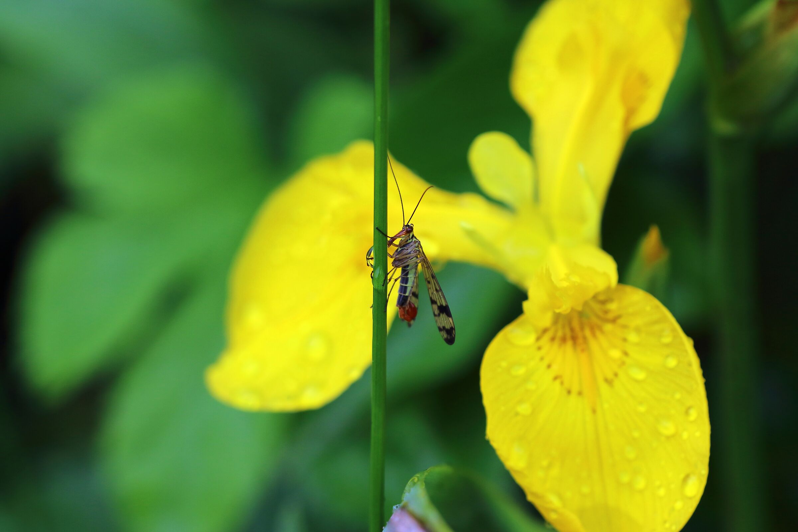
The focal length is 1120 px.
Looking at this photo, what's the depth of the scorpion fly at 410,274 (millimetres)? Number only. 146
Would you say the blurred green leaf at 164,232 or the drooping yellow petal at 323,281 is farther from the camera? blurred green leaf
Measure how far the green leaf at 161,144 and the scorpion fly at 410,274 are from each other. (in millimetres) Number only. 103
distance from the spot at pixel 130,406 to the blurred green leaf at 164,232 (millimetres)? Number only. 38
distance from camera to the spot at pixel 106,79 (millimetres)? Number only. 255
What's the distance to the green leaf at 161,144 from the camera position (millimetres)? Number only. 232
